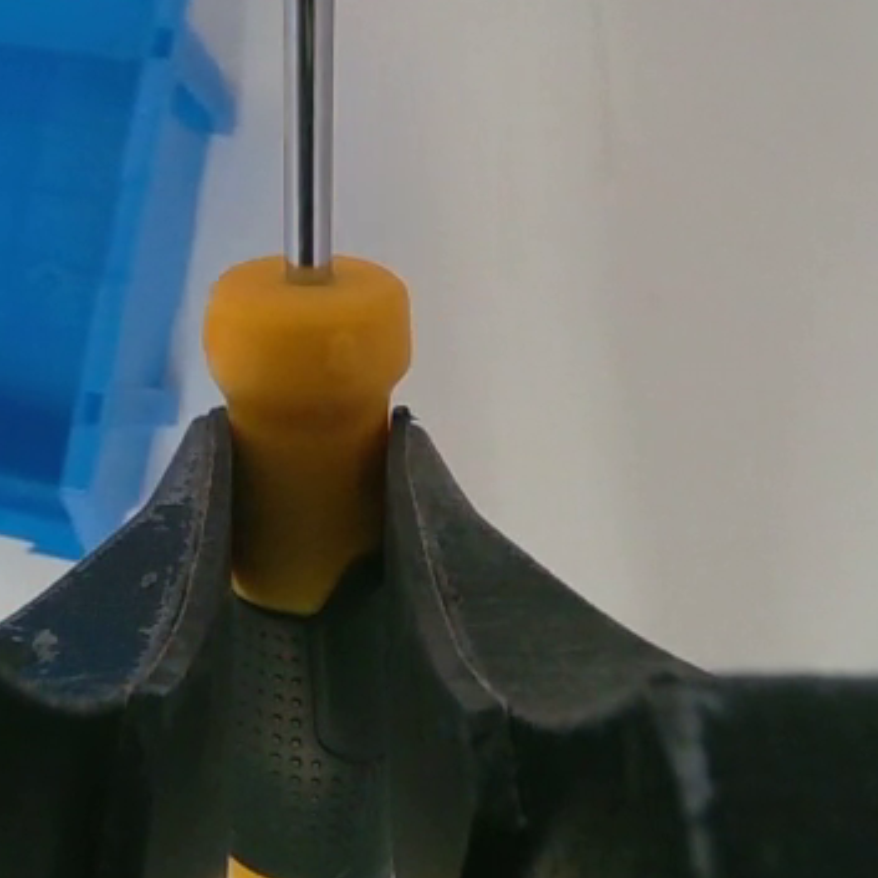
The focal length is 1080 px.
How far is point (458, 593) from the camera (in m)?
0.087
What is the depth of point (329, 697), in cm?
13.0
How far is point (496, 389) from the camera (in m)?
0.474
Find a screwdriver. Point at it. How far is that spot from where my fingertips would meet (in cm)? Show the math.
Where the fingertips would meet: at (315, 443), depth ≈ 14.9 cm
Screwdriver: at (307, 332), depth ≈ 12.3 cm
Forward = object depth − fingertip depth = 12.3 − 14.9 = -2.6 cm
Right of the fingertips ≈ -0.1 cm
Down from the fingertips ≈ -1.6 cm
Distance = √(forward² + right² + down²) = √((-2.6)² + (-0.1)² + (-1.6)²) = 3.1 cm
